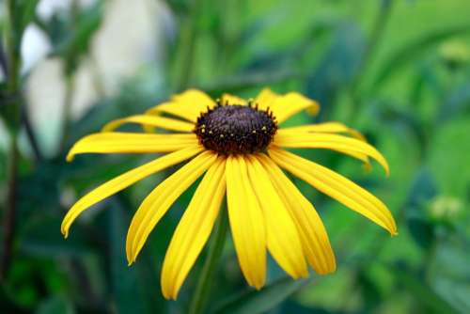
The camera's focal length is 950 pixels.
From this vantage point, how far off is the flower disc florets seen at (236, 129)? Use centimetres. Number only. 21.9
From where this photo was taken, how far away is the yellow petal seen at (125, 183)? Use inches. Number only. 8.1
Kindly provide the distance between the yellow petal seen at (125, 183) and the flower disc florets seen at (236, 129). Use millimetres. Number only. 31
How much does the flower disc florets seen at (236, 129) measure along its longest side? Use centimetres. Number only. 1.9
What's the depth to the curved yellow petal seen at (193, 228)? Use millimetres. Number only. 194
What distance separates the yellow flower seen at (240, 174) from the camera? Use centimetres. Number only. 20.7
